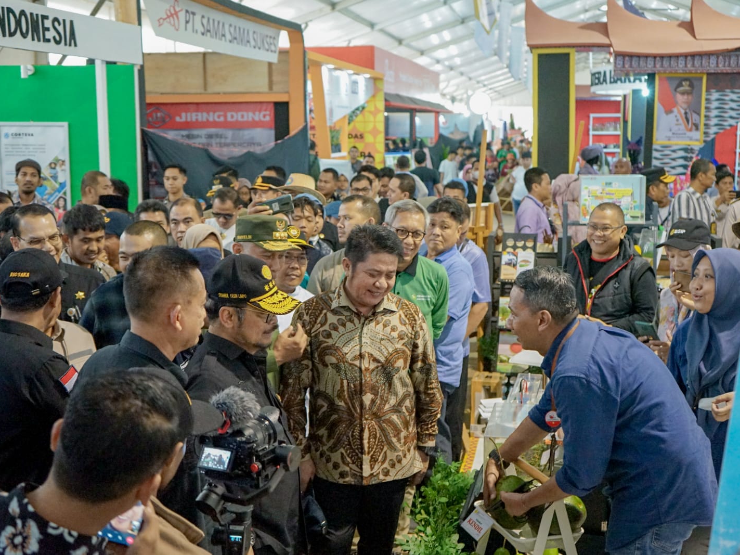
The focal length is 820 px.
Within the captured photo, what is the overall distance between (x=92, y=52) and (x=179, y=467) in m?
5.33

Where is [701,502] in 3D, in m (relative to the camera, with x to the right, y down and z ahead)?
(0.99, 0.67, 2.42)

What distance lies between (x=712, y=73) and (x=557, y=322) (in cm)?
1117

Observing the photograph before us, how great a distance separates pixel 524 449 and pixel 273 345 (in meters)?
0.95

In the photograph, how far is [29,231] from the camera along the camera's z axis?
3.98m

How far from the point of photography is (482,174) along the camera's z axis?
7.37 meters

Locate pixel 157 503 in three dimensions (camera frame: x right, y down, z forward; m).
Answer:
(-0.45, 0.48, 1.73)

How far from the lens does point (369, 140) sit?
17.5m

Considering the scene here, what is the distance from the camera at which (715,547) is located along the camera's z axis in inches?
59.5

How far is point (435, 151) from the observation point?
65.8 ft

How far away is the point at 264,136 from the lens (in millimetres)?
11080

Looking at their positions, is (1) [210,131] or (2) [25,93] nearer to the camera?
(2) [25,93]

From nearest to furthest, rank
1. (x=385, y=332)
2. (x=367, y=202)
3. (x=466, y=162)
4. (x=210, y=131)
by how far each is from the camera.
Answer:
(x=385, y=332)
(x=367, y=202)
(x=210, y=131)
(x=466, y=162)

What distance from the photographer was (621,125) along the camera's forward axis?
59.8 ft

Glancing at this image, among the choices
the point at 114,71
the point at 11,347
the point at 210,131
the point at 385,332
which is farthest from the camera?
the point at 210,131

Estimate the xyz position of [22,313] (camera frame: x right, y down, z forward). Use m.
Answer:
(-1.06, 0.11, 2.52)

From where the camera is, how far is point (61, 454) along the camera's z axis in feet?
4.68

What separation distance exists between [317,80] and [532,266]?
7.37 m

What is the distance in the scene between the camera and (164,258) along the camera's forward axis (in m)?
2.28

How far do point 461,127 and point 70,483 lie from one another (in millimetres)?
30388

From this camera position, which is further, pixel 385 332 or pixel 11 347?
pixel 385 332

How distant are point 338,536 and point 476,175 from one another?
14.2 metres

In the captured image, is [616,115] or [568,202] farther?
[616,115]
